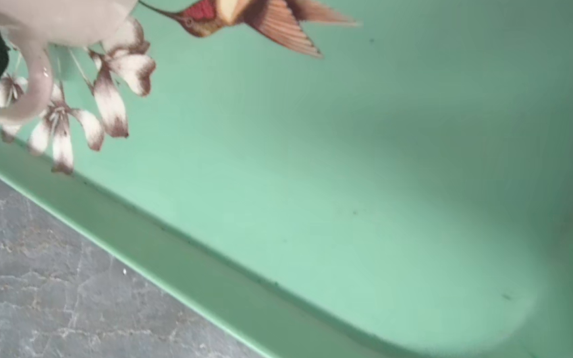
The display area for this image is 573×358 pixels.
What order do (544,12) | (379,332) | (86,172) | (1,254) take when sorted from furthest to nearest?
(1,254) > (86,172) > (379,332) > (544,12)

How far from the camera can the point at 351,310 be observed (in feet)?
0.51

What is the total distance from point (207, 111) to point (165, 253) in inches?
2.05

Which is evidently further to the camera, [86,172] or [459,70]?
[86,172]

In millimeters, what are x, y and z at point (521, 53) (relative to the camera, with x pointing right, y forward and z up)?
(57, 134, 31)

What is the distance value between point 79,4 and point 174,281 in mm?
102

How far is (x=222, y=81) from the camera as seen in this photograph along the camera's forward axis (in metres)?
0.16

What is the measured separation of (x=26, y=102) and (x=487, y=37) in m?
0.18

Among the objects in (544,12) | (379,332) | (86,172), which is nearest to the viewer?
(544,12)

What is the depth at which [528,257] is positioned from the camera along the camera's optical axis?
13.8 cm

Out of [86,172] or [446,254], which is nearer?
[446,254]

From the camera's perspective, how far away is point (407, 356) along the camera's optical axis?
149mm

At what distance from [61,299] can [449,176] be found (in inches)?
6.71

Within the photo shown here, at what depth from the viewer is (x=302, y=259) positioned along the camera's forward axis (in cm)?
15.8

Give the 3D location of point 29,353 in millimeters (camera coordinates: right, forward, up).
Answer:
(-130, 212, -83)

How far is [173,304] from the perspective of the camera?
181mm

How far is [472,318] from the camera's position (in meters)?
0.14

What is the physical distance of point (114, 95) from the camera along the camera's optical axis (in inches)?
7.02

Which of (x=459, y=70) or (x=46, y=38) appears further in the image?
(x=46, y=38)

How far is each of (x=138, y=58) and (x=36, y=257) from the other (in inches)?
4.35

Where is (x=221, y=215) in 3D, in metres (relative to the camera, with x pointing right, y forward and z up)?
(-0.025, 0.166, -0.012)

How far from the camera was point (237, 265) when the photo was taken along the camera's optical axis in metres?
0.17
